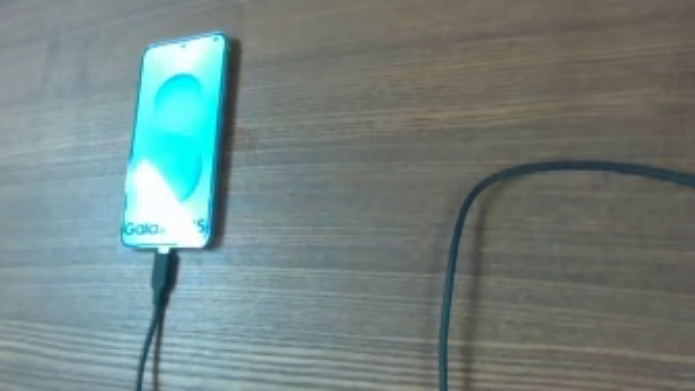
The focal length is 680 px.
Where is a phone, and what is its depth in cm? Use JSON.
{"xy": [182, 84], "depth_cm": 45.4}
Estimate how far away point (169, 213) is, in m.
0.437
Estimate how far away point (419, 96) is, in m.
0.388
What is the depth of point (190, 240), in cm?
42.7
